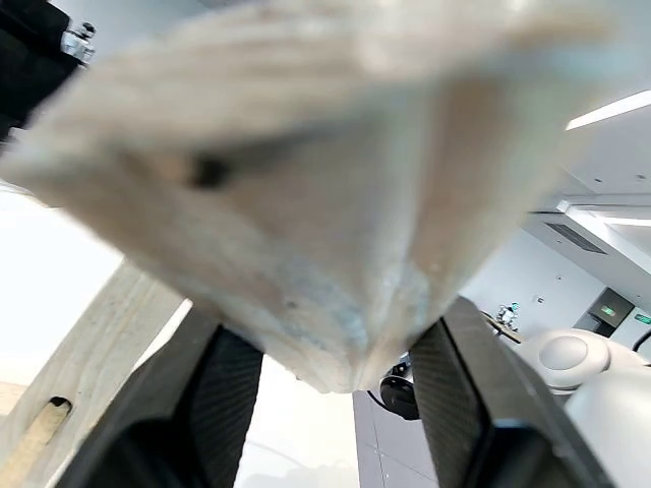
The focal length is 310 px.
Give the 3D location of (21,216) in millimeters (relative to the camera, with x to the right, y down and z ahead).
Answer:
(-529, -85, 522)

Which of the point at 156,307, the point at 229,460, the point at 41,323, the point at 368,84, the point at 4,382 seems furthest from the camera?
the point at 41,323

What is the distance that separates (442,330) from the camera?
0.07 meters

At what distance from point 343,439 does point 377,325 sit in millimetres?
481

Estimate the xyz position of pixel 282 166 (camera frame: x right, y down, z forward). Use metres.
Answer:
(-0.007, -0.015, 0.047)

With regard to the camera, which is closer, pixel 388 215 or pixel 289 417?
pixel 388 215

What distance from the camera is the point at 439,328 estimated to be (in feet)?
0.22

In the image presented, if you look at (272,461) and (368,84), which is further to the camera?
(272,461)

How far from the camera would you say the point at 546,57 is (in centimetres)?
5.0

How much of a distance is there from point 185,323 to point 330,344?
0.105ft

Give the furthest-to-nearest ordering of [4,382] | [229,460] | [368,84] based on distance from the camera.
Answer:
[4,382] → [229,460] → [368,84]

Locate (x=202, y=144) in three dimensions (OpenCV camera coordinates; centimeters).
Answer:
(-2.1, -2.0, 5.1)

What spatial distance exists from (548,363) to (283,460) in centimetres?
31.5

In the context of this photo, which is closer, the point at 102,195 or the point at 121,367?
the point at 102,195

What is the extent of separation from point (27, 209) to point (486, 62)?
0.76 meters

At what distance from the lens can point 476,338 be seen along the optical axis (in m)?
0.06

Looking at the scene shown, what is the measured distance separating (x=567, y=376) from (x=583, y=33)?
0.26 meters

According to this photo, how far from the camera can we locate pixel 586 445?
1.97 inches

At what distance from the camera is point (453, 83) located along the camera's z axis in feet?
0.15

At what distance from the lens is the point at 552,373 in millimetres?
254

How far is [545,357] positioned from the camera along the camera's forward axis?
0.877ft

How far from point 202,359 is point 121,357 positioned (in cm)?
10.1

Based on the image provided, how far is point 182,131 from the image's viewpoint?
0.05 meters
